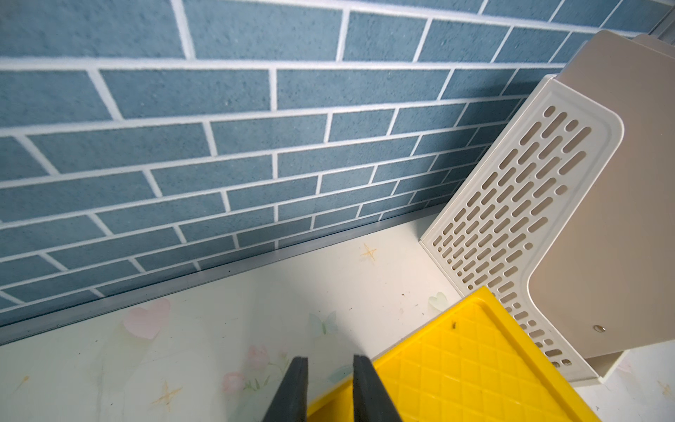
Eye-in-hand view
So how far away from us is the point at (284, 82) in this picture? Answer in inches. ~8.4 in
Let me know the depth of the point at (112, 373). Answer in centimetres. ~26.7 cm
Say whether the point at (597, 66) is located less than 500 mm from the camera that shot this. yes
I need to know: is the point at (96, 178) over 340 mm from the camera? no
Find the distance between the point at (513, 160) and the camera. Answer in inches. ~11.2 in
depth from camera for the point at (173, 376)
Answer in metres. ~0.274 m
